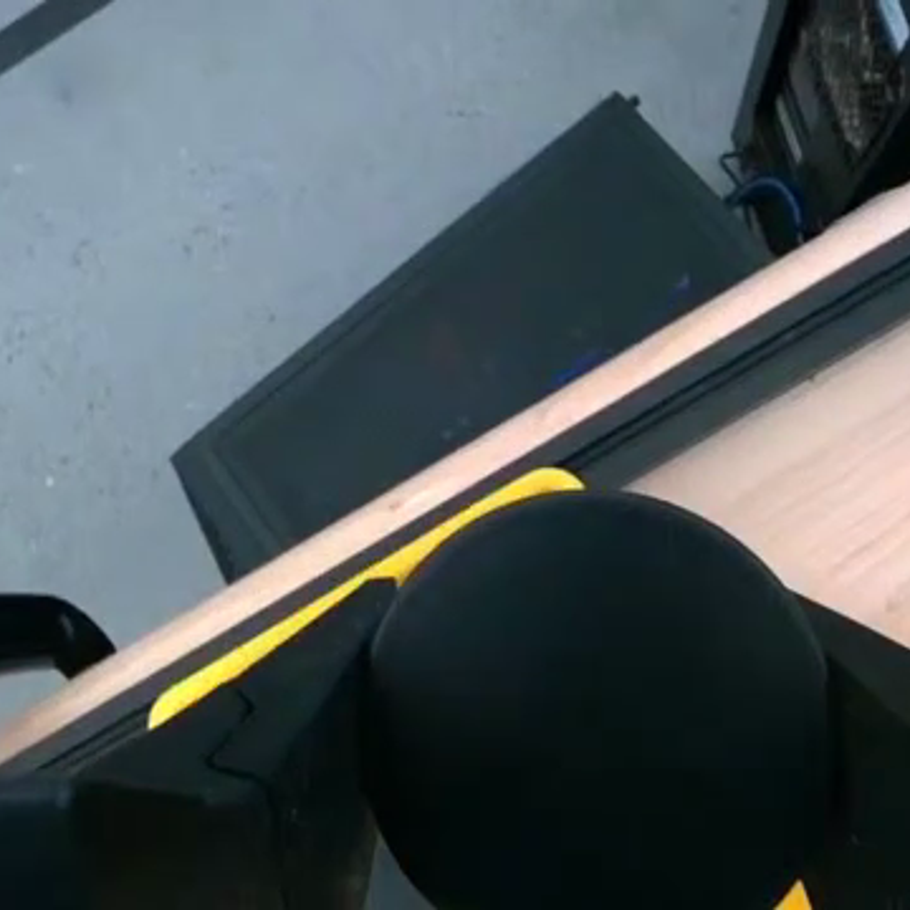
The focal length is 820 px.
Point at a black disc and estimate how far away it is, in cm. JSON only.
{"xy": [595, 762], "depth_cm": 7.7}
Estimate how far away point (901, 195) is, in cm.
22.1
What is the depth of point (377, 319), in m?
0.61
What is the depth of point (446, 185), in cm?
115.3
